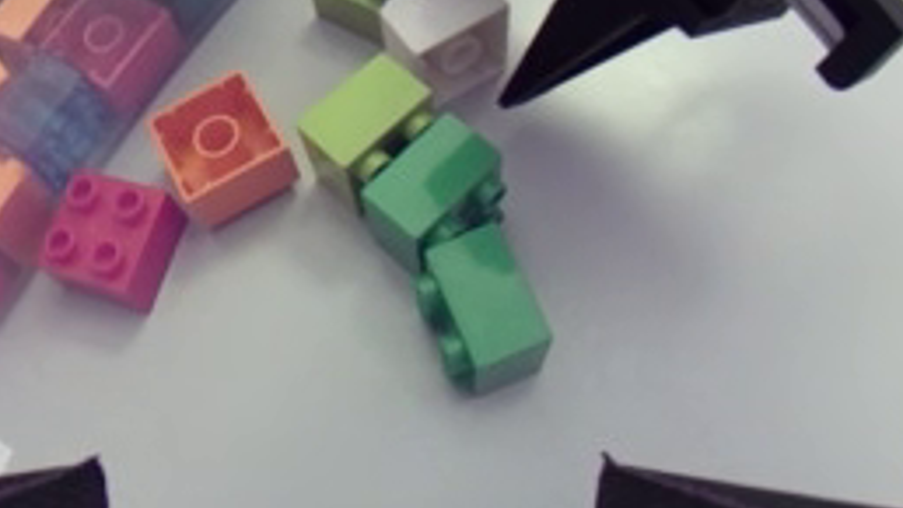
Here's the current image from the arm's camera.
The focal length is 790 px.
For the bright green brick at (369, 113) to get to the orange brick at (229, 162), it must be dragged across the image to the left.
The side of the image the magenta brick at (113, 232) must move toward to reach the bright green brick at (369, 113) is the right.
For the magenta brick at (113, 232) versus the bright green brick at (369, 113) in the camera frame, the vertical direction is down.
